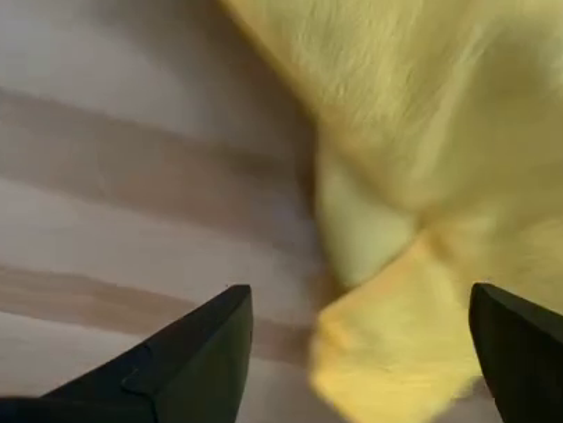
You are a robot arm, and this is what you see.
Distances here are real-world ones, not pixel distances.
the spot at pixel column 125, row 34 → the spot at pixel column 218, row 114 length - 38 millimetres.
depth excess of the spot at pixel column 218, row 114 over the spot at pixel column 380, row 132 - 26 millimetres.
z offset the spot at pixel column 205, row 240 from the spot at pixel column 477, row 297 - 71 millimetres.
